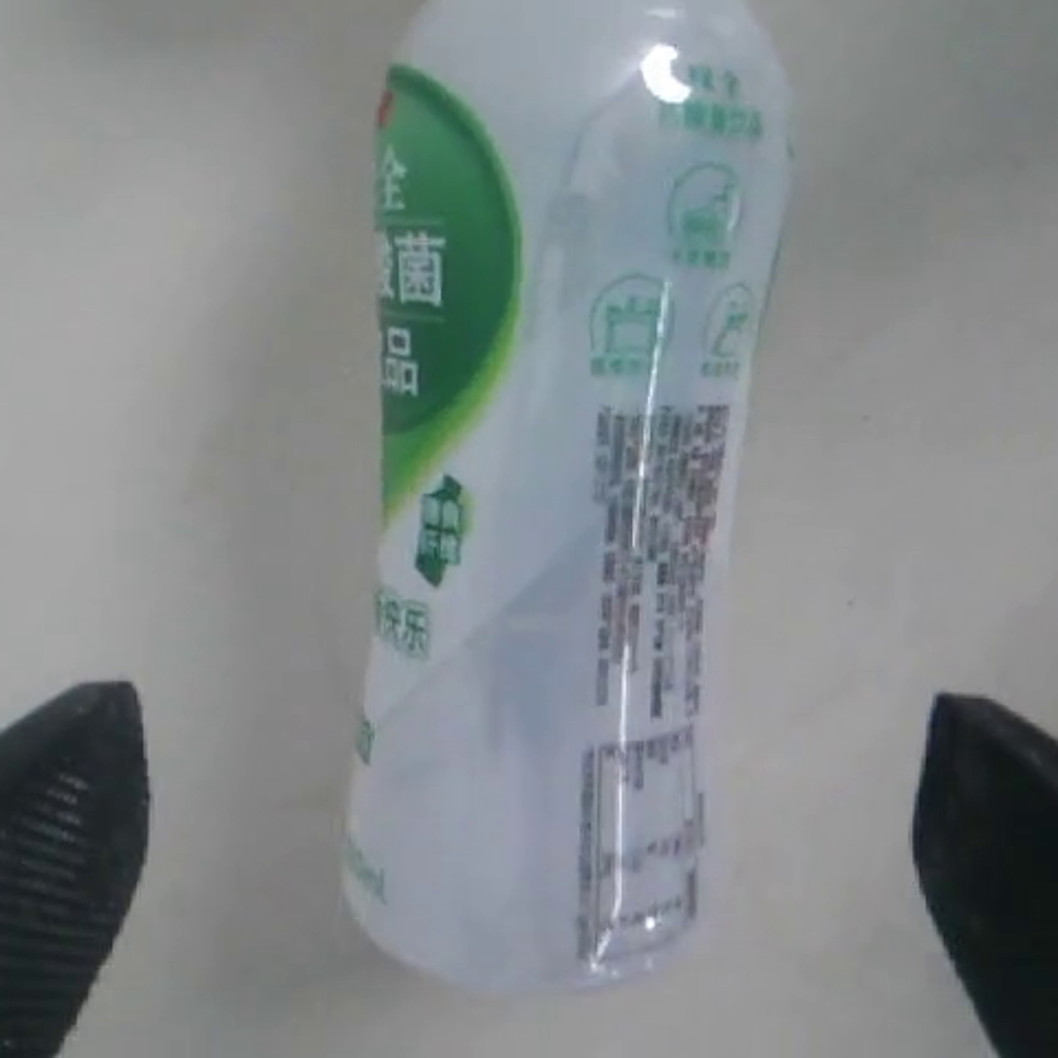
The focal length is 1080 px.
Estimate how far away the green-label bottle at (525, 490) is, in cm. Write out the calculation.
True size: about 5.1 cm
Edges: (382, 484), (728, 499)
Size in the image = sqrt((728 - 382)^2 + (499 - 484)^2) = 346 px
Depth = focal length * true size / size in the image = 1080 * 5.1 / 346 = 15.9 cm
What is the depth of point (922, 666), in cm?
21.1
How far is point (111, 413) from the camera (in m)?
0.219
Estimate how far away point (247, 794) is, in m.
0.229
